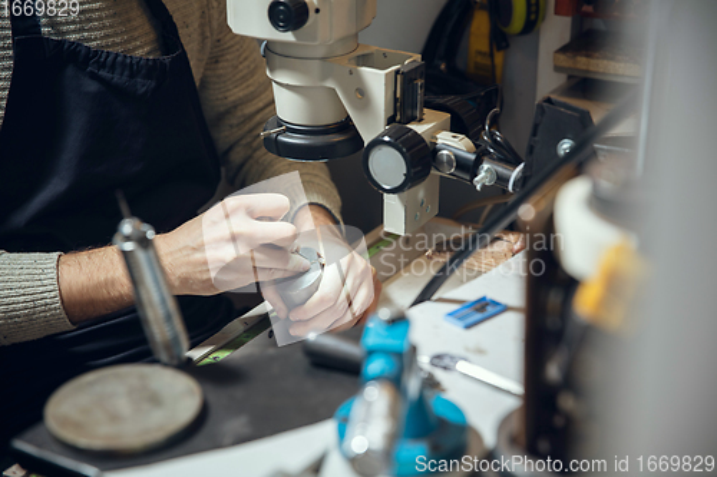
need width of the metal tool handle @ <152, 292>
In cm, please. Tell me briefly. 2.9 cm wide.
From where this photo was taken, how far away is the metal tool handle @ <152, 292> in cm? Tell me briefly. Around 75.7 cm.
